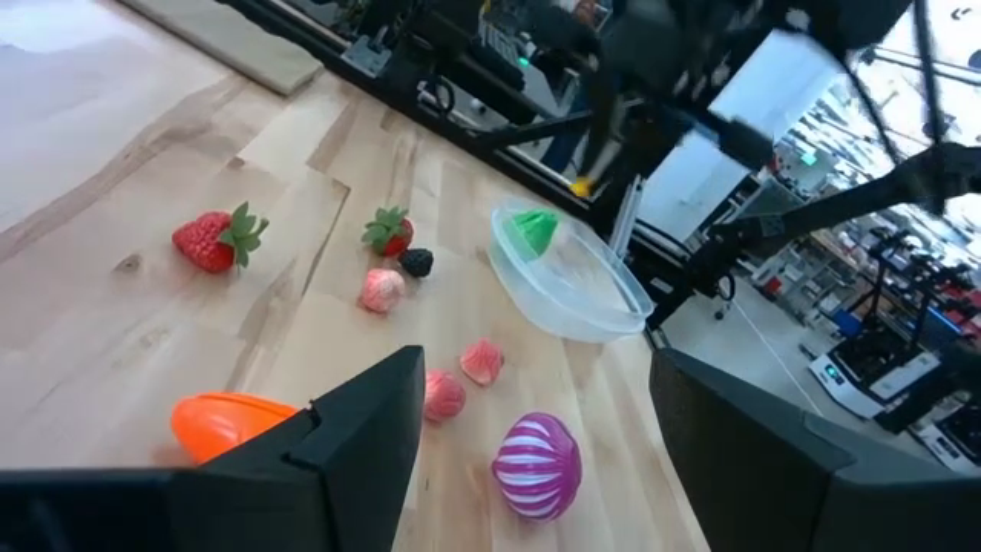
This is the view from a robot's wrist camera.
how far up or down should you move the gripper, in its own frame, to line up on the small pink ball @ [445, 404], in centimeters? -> 11.1 down
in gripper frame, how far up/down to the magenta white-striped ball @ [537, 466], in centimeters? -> 12.7 down
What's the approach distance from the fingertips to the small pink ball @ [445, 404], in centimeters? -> 15.2
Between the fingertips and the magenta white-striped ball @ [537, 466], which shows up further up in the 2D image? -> the fingertips
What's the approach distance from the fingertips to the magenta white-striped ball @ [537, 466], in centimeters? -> 11.8
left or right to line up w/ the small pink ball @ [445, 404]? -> left
